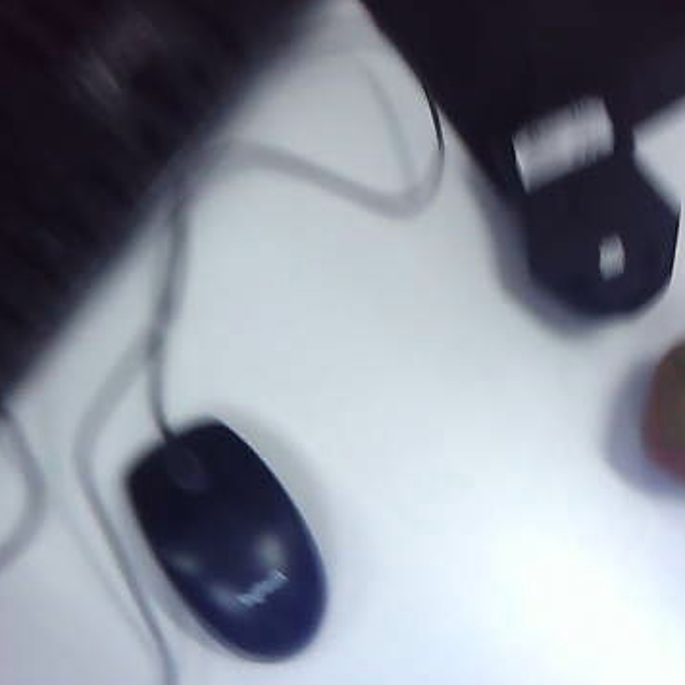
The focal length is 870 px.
Sanity check: how long is the mouse near (226, 532) really in cm?
approximately 10.8 cm

Is the mouse near (226, 532) small enough across to fit a 10 cm opening? Answer yes or no.
yes

Camera-to-mouse near (226, 532) range in cm?
approximately 36.3 cm

